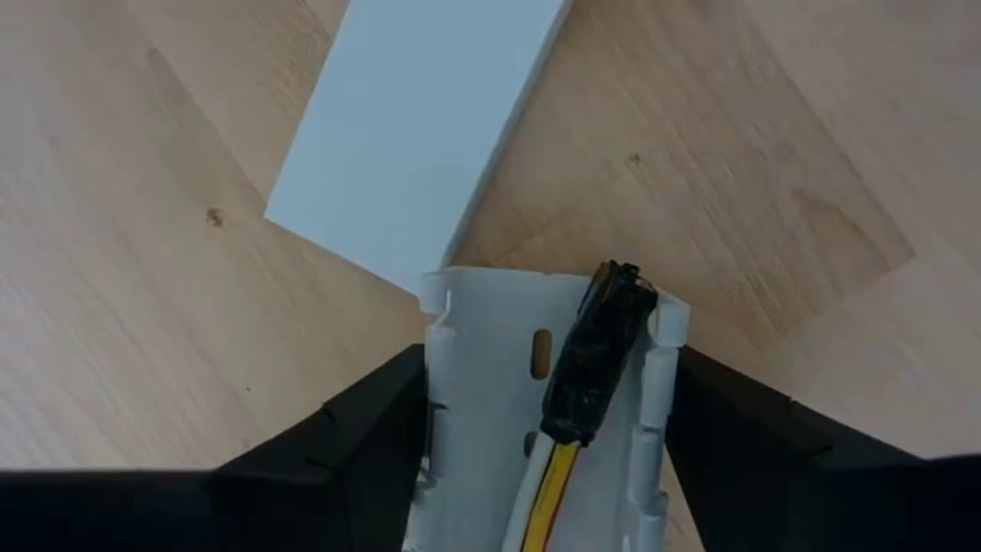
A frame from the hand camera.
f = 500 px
What is the full left/right, up/down, forward/back move of the jaws toward the dark plug located at (x=603, y=353), in inches?
0.4 in to the right; 0.4 in up; 0.5 in back
